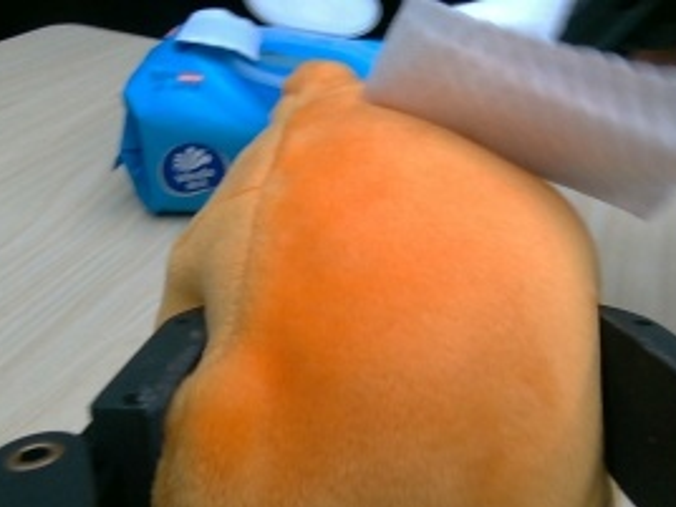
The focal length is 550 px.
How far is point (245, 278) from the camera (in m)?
0.077
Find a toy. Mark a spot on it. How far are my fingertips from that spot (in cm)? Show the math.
Where the fingertips would meet: pixel (405, 334), depth ~ 11.2 cm
Toy: pixel (389, 367), depth ~ 6.9 cm
Forward = object depth - fingertip depth = 6.9 - 11.2 = -4.3 cm
Right of the fingertips ~ -0.6 cm
Down from the fingertips ~ 0.2 cm
Total distance = sqrt(forward**2 + right**2 + down**2) = sqrt((-4.3)**2 + (-0.6)**2 + 0.2**2) = 4.3 cm
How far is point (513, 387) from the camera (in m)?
0.071
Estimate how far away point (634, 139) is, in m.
0.091
